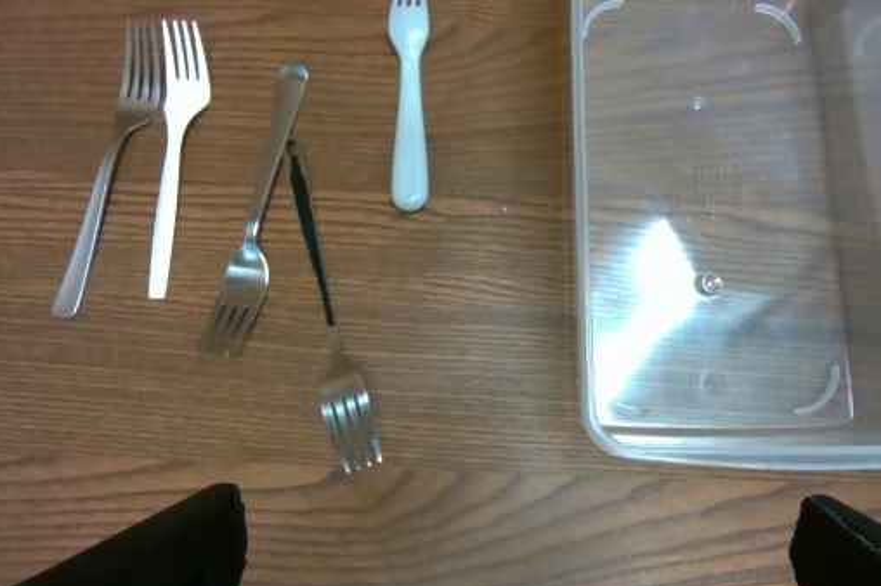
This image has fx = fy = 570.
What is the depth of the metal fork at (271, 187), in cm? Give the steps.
Actual span ≈ 18.1 cm
Opposite edges: (221, 353), (306, 73)
Apparent span = √((306 − 221)² + (353 − 73)²) = 293 px
Depth = focal length × actual span ÷ apparent span = 570 × 18.1 ÷ 293 = 35.2 cm
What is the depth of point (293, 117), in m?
0.35
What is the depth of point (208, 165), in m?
0.34
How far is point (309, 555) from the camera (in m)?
0.29
